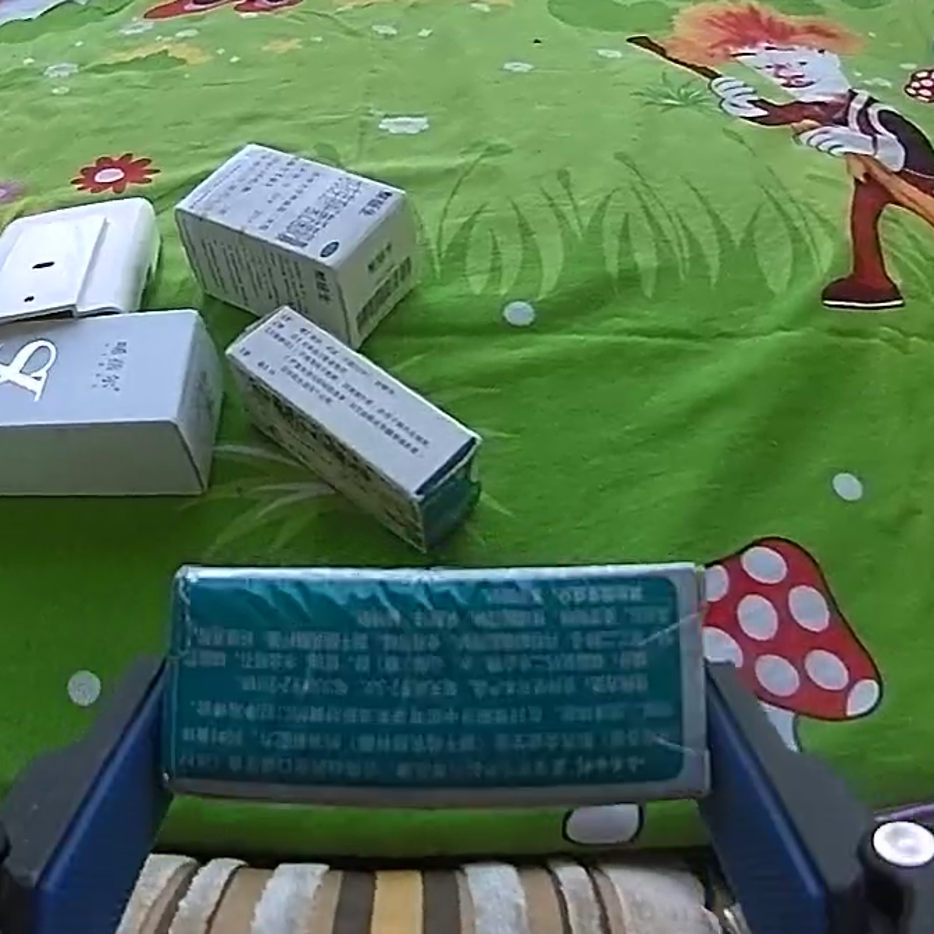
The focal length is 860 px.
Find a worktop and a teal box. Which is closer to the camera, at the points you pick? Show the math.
Worktop: pixel (631, 245), depth: about 30.4 cm
Teal box: pixel (435, 674), depth: about 10.2 cm
Depths: 10.2 < 30.4
Answer: teal box
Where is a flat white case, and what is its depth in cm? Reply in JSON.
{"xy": [63, 275], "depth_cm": 25.0}
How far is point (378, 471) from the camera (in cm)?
20.9
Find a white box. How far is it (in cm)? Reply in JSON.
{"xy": [74, 402], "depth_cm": 22.0}
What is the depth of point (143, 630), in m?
0.219
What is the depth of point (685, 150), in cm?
34.4
